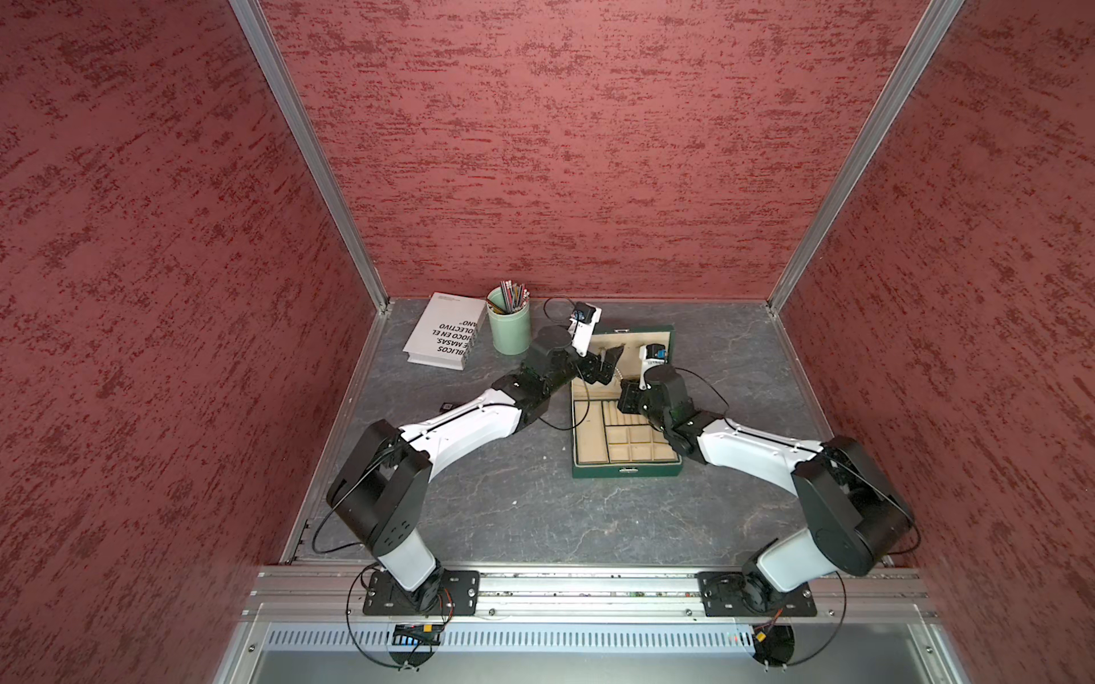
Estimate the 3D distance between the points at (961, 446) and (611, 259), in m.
0.813
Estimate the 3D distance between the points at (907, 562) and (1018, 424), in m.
0.369
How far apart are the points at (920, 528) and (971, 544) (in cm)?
9.8
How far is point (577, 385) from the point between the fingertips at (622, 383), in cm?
10.8
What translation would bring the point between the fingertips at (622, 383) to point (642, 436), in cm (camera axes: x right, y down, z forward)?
4.2, 11.5, -1.3
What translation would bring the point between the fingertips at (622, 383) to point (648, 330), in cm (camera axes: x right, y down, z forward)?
5.2, -11.9, -3.2
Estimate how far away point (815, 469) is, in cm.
46.7
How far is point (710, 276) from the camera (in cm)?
119.6
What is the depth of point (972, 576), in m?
0.676
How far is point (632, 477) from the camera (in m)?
0.893
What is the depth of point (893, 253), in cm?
83.7
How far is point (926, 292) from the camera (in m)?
0.764
